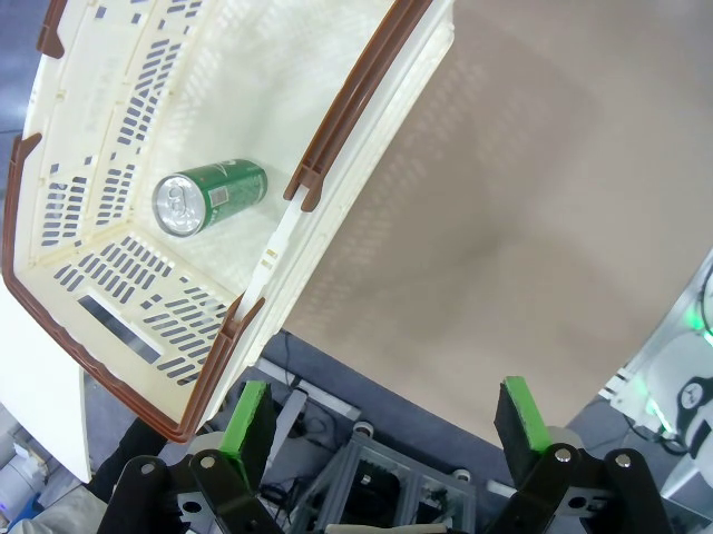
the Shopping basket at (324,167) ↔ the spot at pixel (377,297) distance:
256 millimeters.
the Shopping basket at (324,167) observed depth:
186 millimeters.
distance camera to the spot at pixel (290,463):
1825 millimeters.
